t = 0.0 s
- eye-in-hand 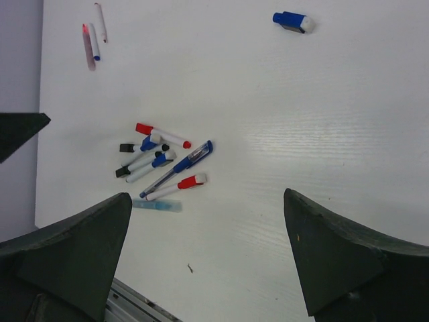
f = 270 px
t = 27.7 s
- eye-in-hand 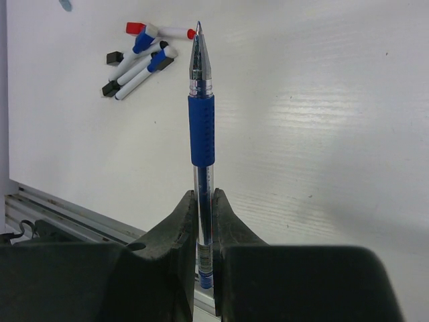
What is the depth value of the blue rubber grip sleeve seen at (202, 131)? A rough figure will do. 0.11 m
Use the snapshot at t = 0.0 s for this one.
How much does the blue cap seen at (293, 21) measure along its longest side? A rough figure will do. 0.04 m
